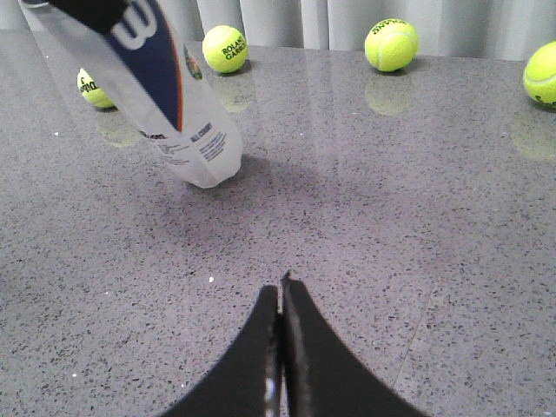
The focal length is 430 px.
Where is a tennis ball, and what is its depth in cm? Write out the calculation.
Location: (393, 39)
Opposite edges: (383, 20), (399, 68)
Apparent span = sqrt((399 - 383)**2 + (68 - 20)**2) = 51 px
Physical span ~ 6.5 cm
Distance = focal length * physical span / apparent span = 430 * 6.5 / 51 = 54.8 cm
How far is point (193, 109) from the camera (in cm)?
34.3
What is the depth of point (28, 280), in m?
0.34
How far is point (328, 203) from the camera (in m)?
0.38
